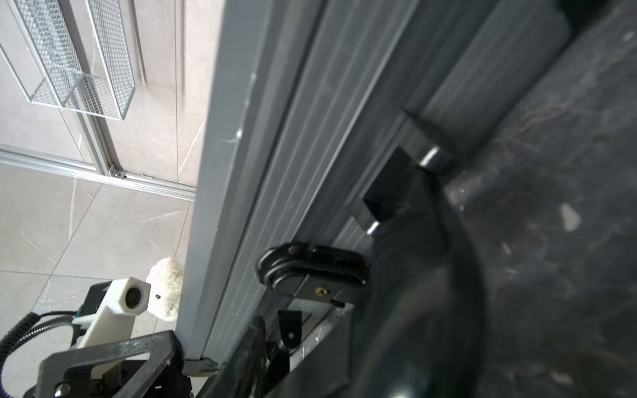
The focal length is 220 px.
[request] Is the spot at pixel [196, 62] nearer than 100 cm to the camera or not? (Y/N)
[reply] Y
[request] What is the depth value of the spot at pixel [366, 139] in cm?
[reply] 6.8 cm
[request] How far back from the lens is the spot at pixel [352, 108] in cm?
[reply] 6.1 cm
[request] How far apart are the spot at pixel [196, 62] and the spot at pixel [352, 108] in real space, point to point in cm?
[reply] 51.9 cm
